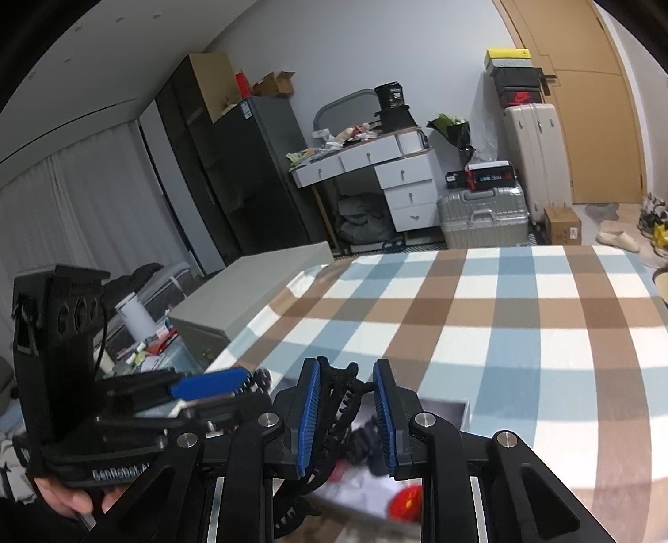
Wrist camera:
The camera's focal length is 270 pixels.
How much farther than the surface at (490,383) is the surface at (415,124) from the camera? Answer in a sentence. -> The depth gap between the surface at (490,383) and the farther surface at (415,124) is 1.23 metres.
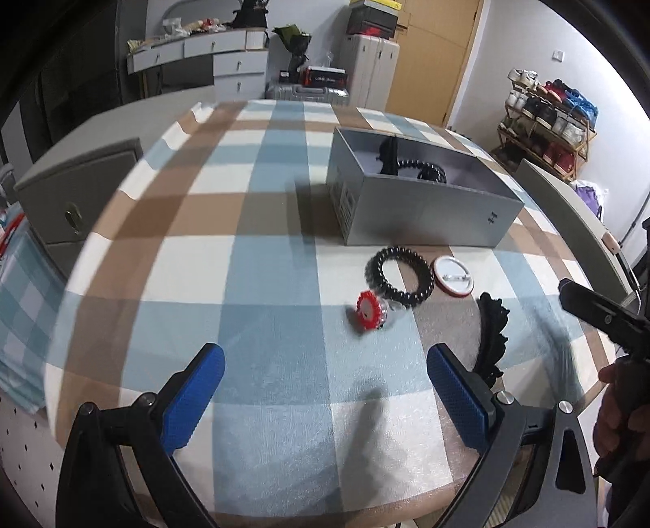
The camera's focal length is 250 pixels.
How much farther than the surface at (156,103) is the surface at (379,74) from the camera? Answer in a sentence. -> The depth gap between the surface at (156,103) and the farther surface at (379,74) is 0.87 metres.
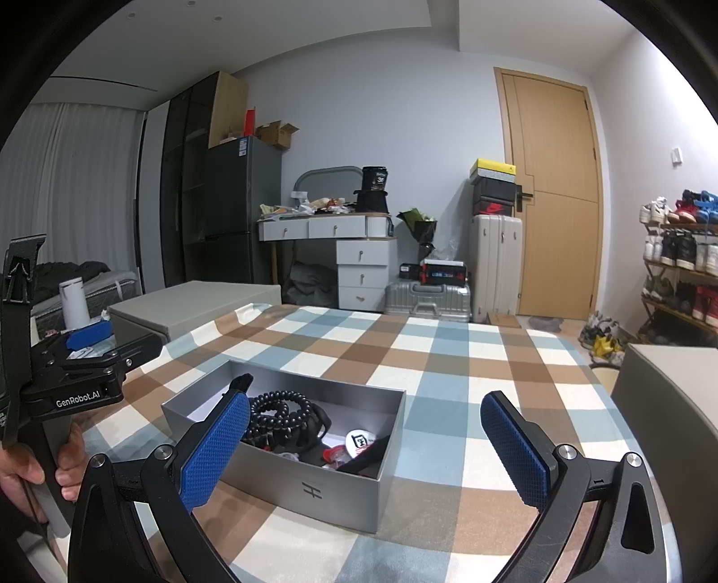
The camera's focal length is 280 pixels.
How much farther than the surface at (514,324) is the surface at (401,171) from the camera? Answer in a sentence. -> The depth gap between the surface at (514,324) and the farther surface at (401,171) is 0.59 metres.
